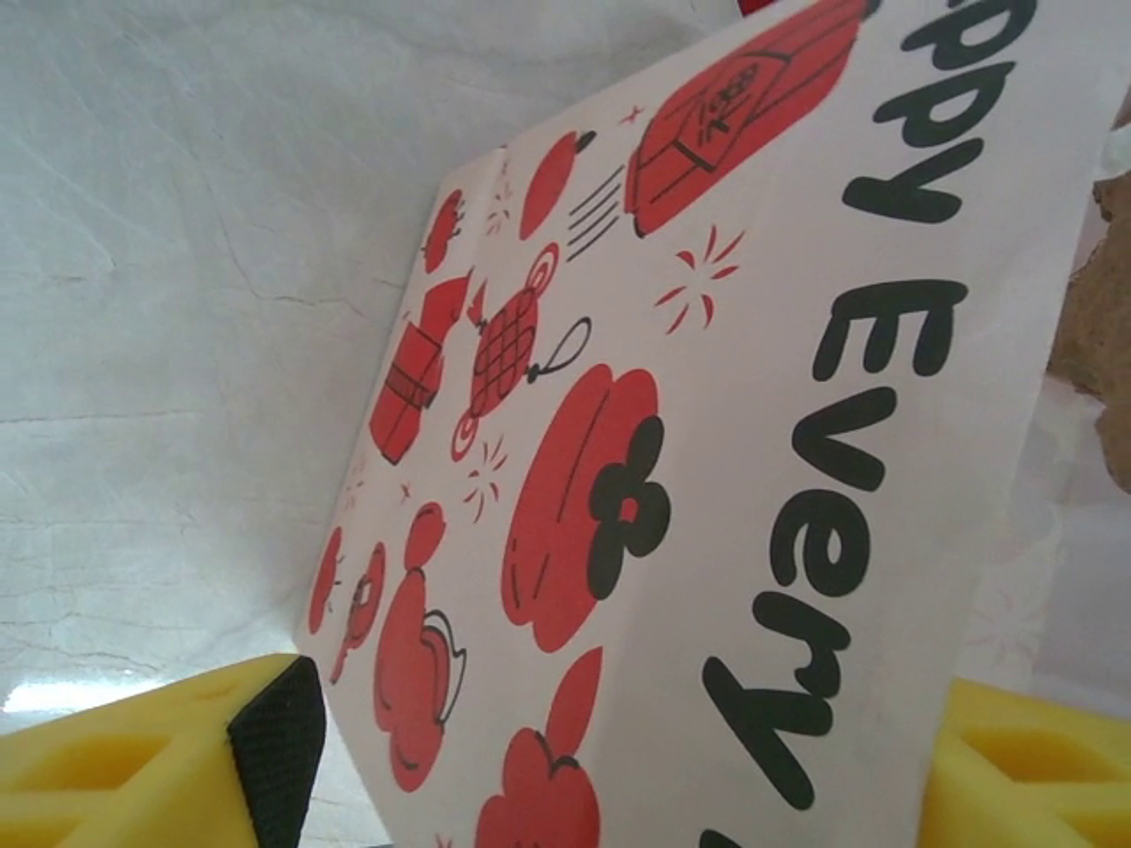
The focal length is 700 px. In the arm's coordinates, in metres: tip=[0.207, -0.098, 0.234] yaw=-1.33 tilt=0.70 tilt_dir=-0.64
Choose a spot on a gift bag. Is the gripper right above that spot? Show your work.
Gift bag: pixel (674, 499)
Spot straight below the gripper: (257, 504)
Offset right in the picture ≈ 0.022 m
Offset up in the picture ≈ 0.023 m
Picture right, in the arm's axes = (cos(yaw), sin(yaw)) = (cos(-1.33), sin(-1.33)) = (0.238, -0.971)
Picture up, in the arm's axes = (-sin(yaw), cos(yaw)) = (0.971, 0.238)
Move = offset right × picture right + offset up × picture up = 0.022 × (0.238, -0.971) + 0.023 × (0.971, 0.238) = (0.028, -0.016) m
New position = tip + move = (0.207, -0.098) + (0.028, -0.016) = (0.235, -0.114) m
Length of the move = √(0.028² + (-0.016)²) = 0.032 m
Lined up (within 0.02 m)? 0.032 ≥ 0.02, so no
